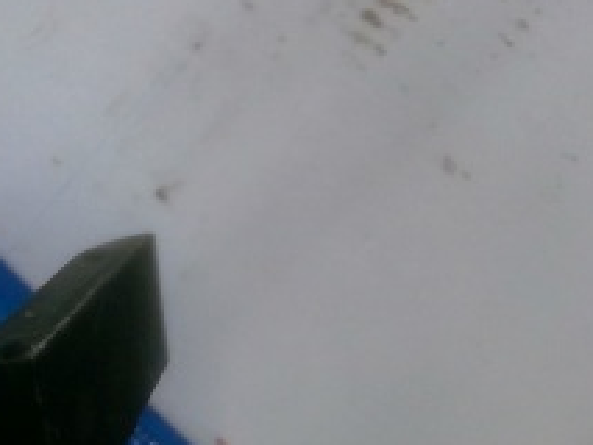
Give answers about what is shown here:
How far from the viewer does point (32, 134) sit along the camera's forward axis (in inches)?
12.62

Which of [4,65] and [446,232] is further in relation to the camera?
[4,65]

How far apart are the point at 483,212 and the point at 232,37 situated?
151mm

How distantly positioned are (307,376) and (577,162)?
0.173 m

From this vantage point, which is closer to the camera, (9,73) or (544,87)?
(544,87)

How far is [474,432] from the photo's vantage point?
0.993ft

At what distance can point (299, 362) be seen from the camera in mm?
311

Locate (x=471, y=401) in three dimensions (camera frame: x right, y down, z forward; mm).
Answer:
(90, 92, 302)

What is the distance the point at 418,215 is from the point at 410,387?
3.50 inches

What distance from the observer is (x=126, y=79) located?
313 mm

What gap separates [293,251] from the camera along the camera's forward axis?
0.308 meters

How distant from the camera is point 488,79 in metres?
0.292

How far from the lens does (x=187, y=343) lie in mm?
318

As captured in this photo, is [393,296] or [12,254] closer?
[393,296]

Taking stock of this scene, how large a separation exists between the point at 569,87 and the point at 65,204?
25.9 cm

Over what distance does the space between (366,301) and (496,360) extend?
0.239 ft

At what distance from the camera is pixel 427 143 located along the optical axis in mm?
297

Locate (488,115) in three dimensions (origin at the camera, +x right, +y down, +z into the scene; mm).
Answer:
(94, -52, 293)

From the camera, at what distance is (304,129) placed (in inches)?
11.96

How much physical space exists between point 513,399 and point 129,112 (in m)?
0.244

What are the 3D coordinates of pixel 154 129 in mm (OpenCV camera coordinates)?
(-71, -47, 313)
